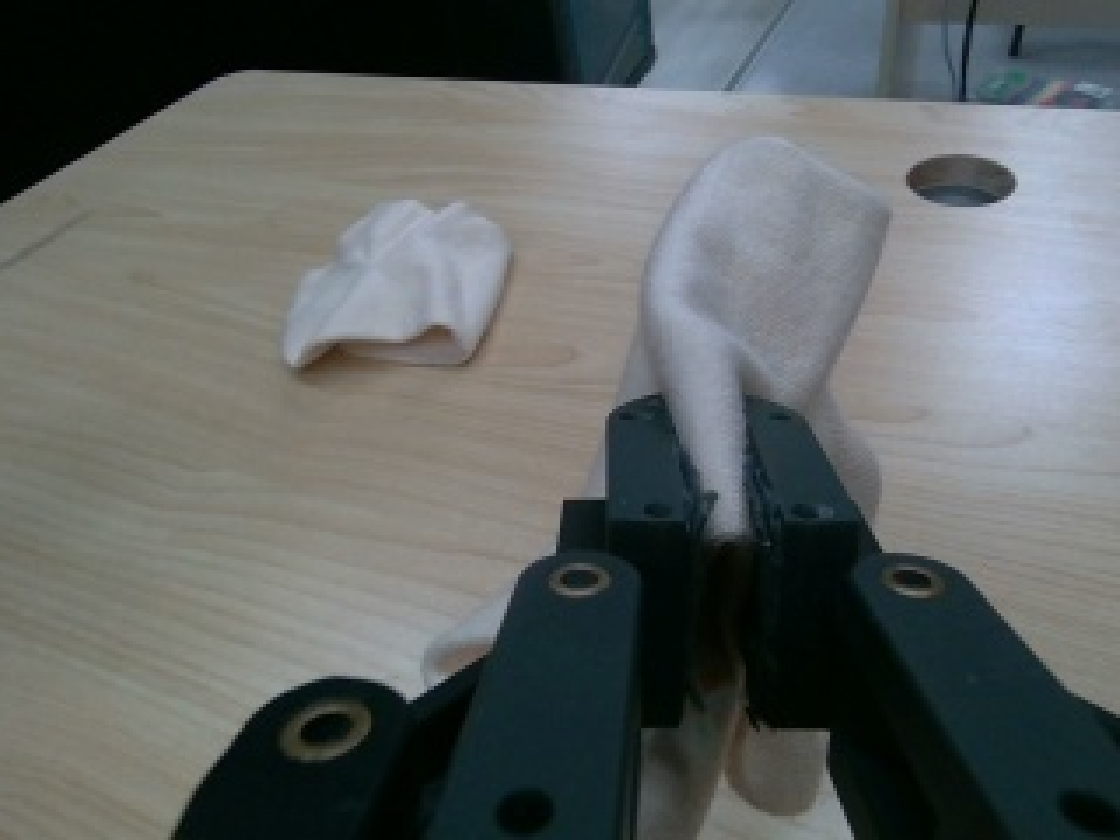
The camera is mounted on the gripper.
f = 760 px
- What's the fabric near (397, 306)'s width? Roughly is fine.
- Approximately 9 centimetres
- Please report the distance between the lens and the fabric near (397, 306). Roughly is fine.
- Approximately 31 centimetres
